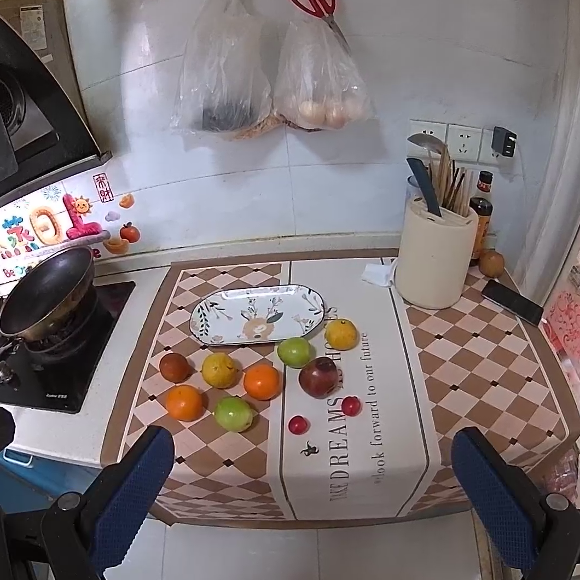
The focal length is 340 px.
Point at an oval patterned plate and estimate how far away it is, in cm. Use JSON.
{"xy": [257, 314], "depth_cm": 69.6}
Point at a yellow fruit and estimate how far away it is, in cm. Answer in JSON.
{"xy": [342, 334], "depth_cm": 60.4}
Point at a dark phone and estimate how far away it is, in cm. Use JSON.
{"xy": [497, 293], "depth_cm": 70.4}
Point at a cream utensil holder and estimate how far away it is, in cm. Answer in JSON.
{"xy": [436, 245], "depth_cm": 57.9}
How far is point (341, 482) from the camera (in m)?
0.486
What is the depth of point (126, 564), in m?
0.940
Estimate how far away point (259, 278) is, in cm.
78.9
